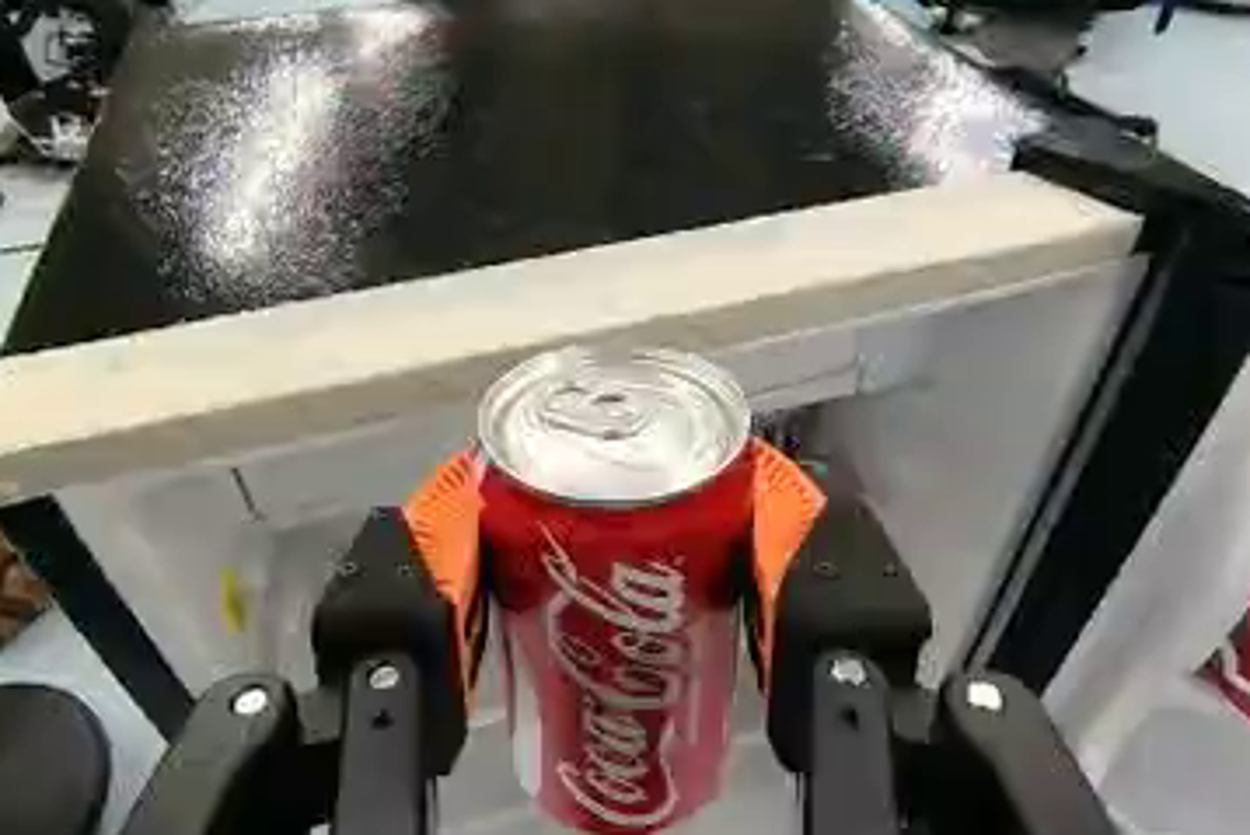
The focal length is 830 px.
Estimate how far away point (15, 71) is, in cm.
209.5
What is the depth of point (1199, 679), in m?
0.355
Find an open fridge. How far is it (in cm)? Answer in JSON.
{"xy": [473, 141], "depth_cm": 39.6}
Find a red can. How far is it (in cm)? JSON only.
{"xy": [619, 644], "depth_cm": 15.2}
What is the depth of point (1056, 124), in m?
0.382
